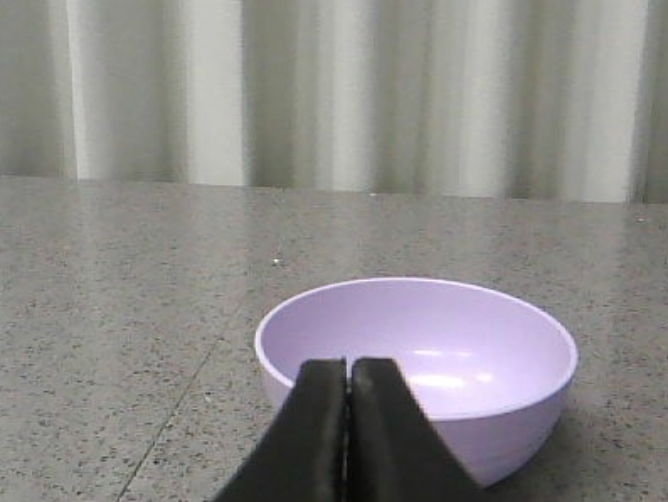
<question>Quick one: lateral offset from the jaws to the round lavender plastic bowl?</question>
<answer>About 6.6 cm to the right, I think.</answer>
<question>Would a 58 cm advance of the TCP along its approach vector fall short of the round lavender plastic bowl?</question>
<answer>No.</answer>
